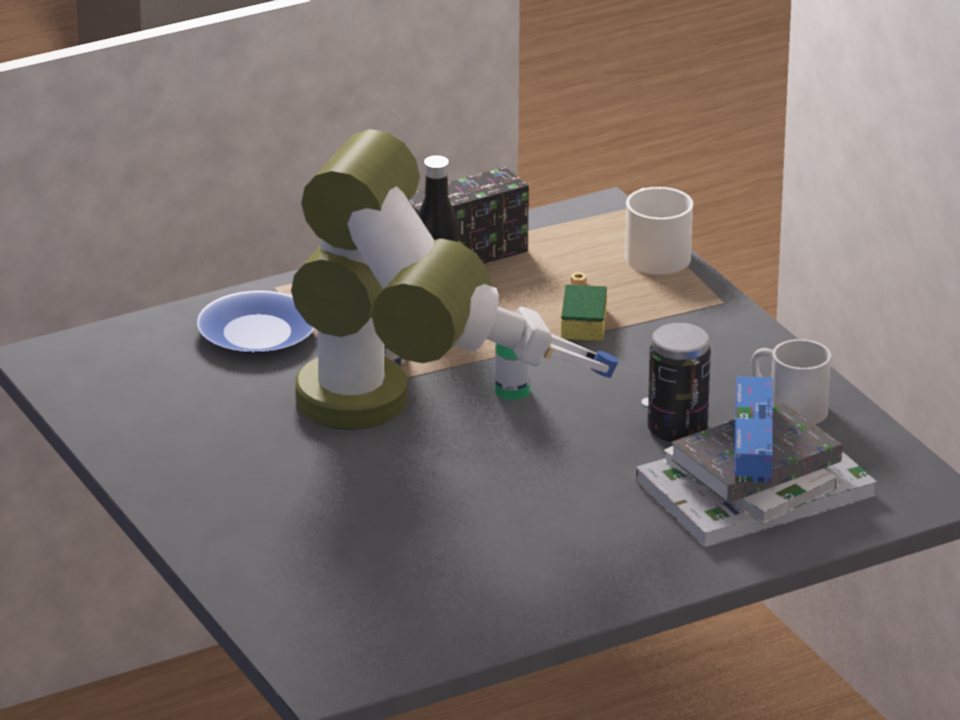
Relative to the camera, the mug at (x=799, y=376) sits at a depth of 511 centimeters.
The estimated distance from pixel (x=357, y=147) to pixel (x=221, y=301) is 45 centimeters.
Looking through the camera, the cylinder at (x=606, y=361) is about 500 centimeters away.
